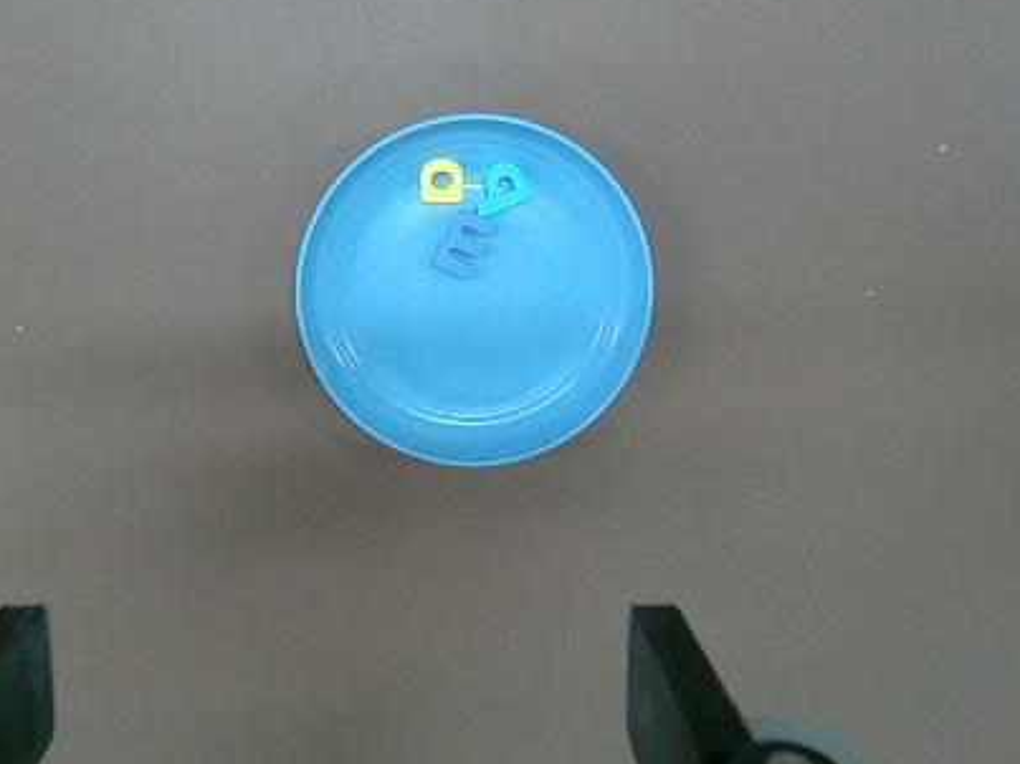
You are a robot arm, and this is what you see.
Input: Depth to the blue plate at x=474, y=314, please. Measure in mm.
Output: 562 millimeters
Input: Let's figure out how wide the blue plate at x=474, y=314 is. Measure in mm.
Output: 197 millimeters
